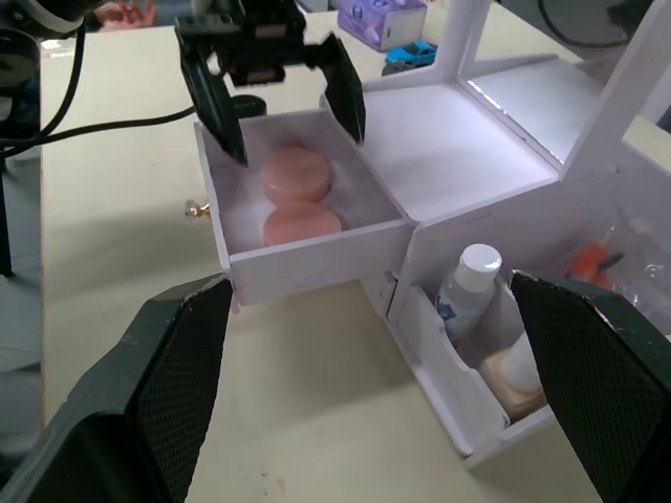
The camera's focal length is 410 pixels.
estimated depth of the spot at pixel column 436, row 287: 29.8 cm
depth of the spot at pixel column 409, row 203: 25.6 cm
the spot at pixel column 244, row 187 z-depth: 32.4 cm
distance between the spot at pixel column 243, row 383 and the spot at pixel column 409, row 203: 17.3 cm
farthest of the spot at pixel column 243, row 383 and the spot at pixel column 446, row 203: the spot at pixel column 243, row 383
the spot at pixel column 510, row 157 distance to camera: 29.4 cm
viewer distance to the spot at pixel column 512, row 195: 25.8 cm
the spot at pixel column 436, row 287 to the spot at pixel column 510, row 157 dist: 10.7 cm
